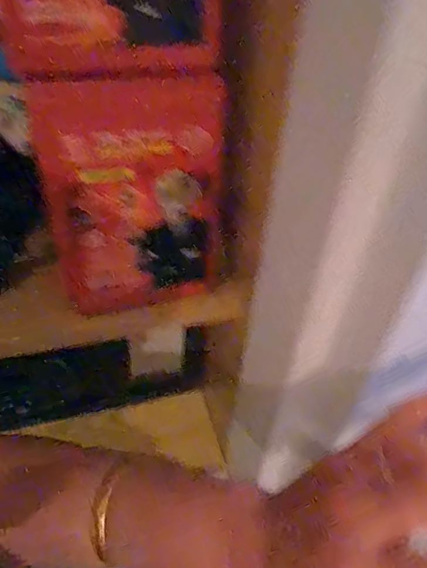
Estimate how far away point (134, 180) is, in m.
0.34
